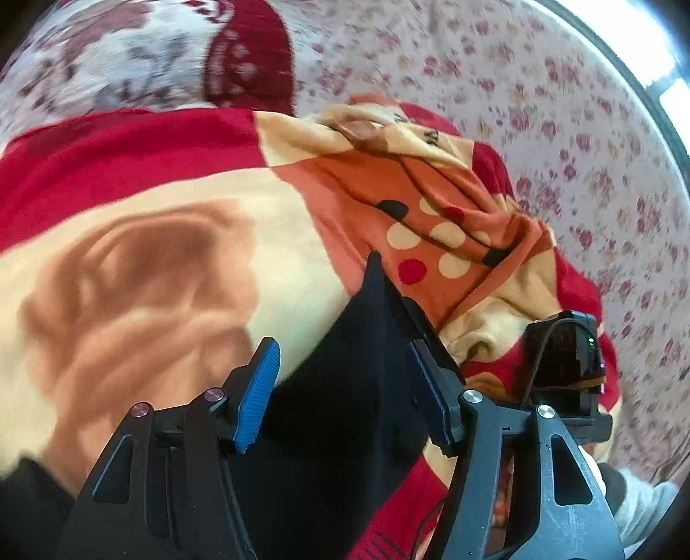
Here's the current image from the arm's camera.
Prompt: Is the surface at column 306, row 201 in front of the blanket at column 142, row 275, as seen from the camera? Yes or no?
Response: no

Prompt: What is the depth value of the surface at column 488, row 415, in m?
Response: 0.064 metres

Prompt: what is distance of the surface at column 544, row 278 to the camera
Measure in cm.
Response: 21.6 centimetres

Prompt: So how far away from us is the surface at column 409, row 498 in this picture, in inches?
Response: 6.1 inches

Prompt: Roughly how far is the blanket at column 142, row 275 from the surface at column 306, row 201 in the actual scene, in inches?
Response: 5.7 inches

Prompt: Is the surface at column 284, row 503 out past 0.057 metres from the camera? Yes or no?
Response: yes

